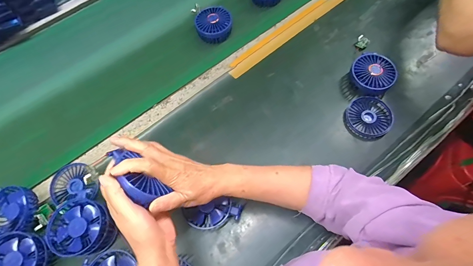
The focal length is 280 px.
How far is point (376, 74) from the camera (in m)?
0.559
